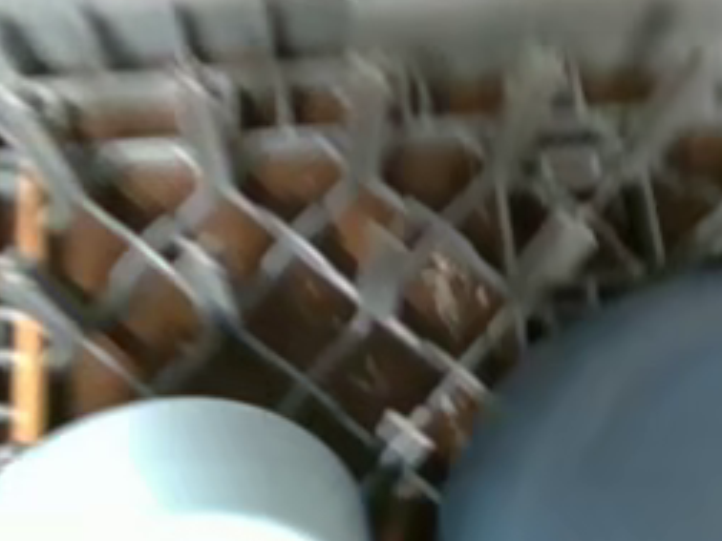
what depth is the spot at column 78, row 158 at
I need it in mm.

About 338 millimetres from the camera.

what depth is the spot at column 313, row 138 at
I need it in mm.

I'd estimate 352 millimetres.

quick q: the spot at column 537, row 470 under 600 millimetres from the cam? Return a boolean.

true

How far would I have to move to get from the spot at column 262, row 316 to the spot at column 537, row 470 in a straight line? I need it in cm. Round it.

They're about 13 centimetres apart.

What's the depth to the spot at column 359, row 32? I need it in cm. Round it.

Maybe 34 centimetres.

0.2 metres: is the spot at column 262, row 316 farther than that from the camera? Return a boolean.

true

